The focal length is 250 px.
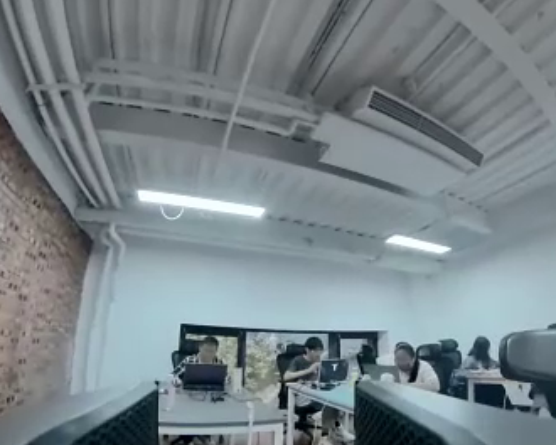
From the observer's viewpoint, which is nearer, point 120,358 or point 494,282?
point 120,358

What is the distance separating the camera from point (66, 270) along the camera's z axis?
2.204m

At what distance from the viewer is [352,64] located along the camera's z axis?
5.422ft

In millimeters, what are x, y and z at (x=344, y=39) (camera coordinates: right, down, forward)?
(432, -1182, 1488)

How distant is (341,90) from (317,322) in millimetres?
3140

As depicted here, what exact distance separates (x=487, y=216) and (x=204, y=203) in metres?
3.956

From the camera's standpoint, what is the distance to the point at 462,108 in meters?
1.855

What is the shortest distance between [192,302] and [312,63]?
2974 millimetres

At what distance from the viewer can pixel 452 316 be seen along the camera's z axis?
3.661 meters

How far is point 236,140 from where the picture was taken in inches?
81.99

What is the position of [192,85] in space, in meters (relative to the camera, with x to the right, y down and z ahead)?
(-0.512, -0.874, 1.482)

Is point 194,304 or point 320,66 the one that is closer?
point 320,66

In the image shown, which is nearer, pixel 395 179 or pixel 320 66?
pixel 320 66

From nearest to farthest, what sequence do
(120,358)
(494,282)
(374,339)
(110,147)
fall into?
(110,147)
(120,358)
(494,282)
(374,339)

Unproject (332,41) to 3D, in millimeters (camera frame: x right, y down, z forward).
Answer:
(359, -1175, 1504)

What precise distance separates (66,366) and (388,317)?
4.992 meters

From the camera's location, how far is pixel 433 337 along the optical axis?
3.814m

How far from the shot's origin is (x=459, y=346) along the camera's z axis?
334.1 centimetres

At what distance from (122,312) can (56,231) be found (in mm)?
1353

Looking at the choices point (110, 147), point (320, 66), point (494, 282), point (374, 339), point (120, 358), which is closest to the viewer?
point (320, 66)

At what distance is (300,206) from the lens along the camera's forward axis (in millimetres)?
3445

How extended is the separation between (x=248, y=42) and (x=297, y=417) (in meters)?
3.486

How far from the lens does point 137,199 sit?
3.014 metres
